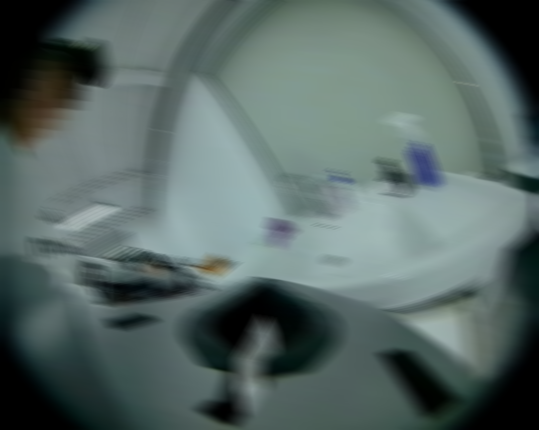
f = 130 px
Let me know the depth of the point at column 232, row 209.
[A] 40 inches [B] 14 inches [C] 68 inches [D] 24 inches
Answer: A
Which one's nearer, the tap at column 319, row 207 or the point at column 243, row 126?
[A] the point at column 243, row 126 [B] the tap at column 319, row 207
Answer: B
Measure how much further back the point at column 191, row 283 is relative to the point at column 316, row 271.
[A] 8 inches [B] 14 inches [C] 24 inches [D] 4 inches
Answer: C
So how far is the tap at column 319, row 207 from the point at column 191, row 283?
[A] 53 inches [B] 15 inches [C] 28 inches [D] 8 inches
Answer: A
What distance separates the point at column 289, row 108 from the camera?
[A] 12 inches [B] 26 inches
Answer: B
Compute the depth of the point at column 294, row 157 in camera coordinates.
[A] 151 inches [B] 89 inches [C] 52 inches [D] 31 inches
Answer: D
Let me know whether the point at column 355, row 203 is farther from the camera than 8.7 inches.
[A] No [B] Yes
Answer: B
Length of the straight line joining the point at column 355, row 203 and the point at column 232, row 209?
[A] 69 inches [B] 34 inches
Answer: B
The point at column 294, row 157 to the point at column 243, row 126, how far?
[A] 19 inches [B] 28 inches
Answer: A
